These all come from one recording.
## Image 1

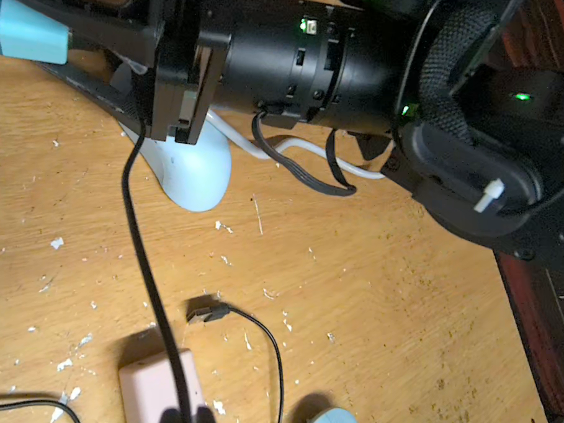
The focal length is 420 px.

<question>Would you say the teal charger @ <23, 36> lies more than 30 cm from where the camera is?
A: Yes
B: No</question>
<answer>B</answer>
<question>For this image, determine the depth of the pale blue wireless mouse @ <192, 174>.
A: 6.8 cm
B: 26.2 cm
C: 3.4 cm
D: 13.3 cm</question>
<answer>B</answer>
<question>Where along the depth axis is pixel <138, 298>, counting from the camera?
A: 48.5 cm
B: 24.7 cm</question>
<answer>B</answer>
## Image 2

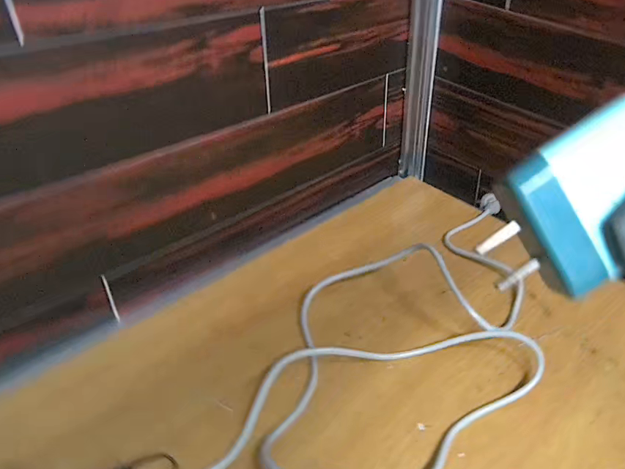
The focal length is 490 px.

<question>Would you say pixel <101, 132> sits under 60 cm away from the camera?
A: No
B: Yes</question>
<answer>B</answer>
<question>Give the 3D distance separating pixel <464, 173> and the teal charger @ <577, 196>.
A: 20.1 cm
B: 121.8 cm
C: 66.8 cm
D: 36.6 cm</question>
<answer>C</answer>
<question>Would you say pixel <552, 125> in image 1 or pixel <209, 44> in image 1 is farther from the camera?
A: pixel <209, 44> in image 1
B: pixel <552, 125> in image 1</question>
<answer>B</answer>
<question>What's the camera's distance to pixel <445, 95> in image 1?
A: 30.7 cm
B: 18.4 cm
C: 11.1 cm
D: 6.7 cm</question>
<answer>B</answer>
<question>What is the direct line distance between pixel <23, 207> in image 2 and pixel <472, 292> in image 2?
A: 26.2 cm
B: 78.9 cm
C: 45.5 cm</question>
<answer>C</answer>
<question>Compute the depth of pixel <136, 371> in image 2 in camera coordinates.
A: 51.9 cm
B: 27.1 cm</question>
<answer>A</answer>
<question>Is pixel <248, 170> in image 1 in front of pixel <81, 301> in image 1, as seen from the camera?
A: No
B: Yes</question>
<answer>A</answer>
